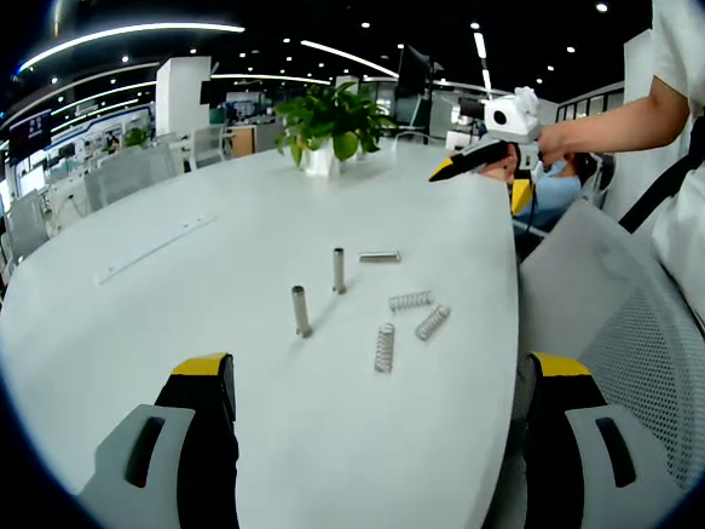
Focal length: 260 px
[request] Distance between the point at 305,187 and the pins at 300,310 please
1. 99 centimeters
2. 51 centimeters
[reply] 2.
[request] how far the point at 276,329 from the point at 397,154
1. 26 centimeters
2. 56 centimeters
3. 119 centimeters
4. 12 centimeters
[reply] 3.
[request] How far from the point at 422,177 is the point at 553,329?
1. 696 centimeters
2. 325 centimeters
3. 71 centimeters
4. 152 centimeters
[reply] 3.
[request] What is the depth value of the pins at 300,310?
1. 5 centimeters
2. 23 centimeters
3. 11 centimeters
4. 49 centimeters
[reply] 2.
[request] Which sits further from the lens, the point at 553,329 or the point at 422,177?
1. the point at 553,329
2. the point at 422,177
[reply] 2.
[request] What's the camera's distance to the point at 316,133?
1. 64 centimeters
2. 100 centimeters
[reply] 1.
[request] Could you estimate how far the point at 276,329 is from the camera?
1. 26 centimeters
2. 12 centimeters
[reply] 1.
[request] Which has the larger depth value, the point at 423,333 or the point at 305,187?
1. the point at 305,187
2. the point at 423,333
[reply] 1.
